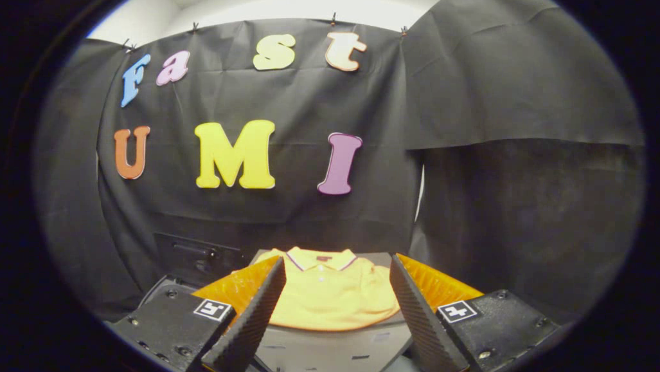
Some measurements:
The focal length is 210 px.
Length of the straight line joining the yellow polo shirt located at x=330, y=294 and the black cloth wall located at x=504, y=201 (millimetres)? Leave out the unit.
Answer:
492
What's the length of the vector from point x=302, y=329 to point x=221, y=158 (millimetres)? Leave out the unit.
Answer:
765
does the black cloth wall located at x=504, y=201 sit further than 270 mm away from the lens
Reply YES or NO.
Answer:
YES
